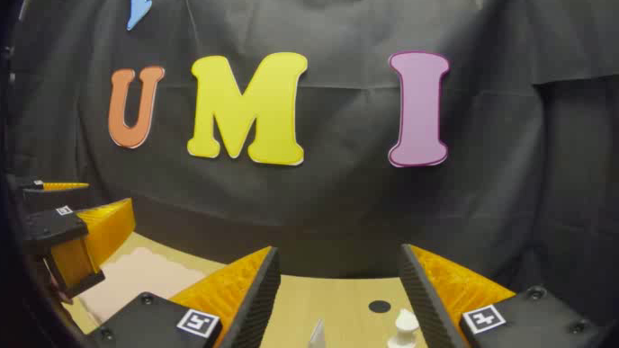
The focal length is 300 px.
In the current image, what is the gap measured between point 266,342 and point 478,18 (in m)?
1.10

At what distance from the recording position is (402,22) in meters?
0.70

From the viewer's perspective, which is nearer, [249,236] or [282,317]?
[282,317]

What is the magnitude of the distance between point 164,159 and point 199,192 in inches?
6.92

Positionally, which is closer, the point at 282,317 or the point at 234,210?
the point at 282,317

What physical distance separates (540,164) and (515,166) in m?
0.12

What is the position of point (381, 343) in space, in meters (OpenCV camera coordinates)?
(0.141, 0.413, 0.514)

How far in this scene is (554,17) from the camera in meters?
0.59

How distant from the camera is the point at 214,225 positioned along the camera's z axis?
33.57 inches

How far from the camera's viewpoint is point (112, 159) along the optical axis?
36.87 inches

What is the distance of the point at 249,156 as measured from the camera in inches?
31.19

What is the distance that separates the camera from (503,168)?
2.391 ft

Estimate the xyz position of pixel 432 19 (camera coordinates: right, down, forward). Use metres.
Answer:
(0.345, -0.493, 0.680)

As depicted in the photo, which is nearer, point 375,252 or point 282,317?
point 282,317

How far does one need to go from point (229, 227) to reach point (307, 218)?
9.47 inches

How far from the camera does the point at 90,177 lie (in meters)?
0.98

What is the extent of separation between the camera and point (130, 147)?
904 millimetres
